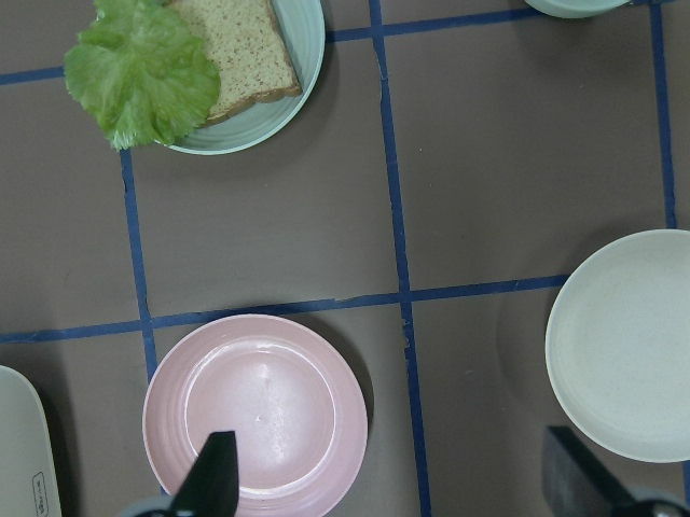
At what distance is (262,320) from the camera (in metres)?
0.450

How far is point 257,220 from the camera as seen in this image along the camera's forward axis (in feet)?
1.526

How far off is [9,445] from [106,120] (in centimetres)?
29.2

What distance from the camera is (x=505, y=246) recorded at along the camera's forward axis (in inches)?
17.98

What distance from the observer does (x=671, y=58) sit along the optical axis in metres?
0.445

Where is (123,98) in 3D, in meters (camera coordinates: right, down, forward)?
(-0.191, -0.138, 0.426)

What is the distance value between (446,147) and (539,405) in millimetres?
253

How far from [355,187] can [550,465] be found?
0.345 meters

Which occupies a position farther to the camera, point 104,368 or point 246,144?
point 104,368

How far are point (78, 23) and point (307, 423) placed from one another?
43.1 centimetres

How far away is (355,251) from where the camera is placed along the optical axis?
0.463 metres

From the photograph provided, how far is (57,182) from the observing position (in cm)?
47.0

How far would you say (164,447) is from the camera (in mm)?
462

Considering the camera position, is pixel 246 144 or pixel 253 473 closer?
pixel 246 144

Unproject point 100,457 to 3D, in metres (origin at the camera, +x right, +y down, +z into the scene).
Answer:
(-0.238, 0.190, 0.481)

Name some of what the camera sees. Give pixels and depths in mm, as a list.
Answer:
- cream-white plate [625,345]: 449 mm

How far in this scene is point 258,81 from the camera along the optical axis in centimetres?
43.4
